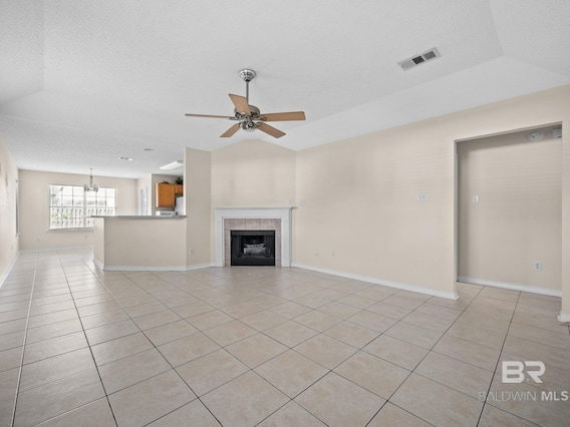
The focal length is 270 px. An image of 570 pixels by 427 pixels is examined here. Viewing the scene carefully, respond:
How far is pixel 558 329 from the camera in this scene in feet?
8.75

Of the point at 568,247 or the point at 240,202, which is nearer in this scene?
the point at 568,247

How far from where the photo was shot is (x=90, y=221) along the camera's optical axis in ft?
30.1

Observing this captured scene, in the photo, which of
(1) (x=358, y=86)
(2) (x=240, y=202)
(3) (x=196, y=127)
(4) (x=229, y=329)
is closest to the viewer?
(4) (x=229, y=329)

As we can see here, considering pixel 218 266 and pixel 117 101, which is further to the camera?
pixel 218 266

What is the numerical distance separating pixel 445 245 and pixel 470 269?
118 cm

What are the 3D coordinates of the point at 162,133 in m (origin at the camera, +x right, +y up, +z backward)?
(-2.20, 1.42, -4.76)

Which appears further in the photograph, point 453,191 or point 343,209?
point 343,209

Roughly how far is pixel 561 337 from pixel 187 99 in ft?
15.4

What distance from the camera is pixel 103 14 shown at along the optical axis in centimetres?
196

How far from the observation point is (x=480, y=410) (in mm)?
1593

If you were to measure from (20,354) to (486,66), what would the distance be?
16.2 ft

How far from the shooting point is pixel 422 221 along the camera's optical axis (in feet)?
12.8

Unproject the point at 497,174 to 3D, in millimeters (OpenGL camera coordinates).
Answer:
(3178, 579, -4091)

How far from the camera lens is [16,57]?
7.84 ft

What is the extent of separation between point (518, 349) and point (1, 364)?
13.5 ft

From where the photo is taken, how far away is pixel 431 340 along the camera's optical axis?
2.46 m

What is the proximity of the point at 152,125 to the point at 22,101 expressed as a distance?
153cm

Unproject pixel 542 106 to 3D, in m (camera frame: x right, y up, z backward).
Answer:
(2.79, 1.16, -2.97)

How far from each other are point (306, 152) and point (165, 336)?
4132 mm

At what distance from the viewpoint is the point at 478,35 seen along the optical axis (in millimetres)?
2273

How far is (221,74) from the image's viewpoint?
2.84m

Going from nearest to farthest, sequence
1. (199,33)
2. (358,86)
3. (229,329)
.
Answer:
(199,33), (229,329), (358,86)
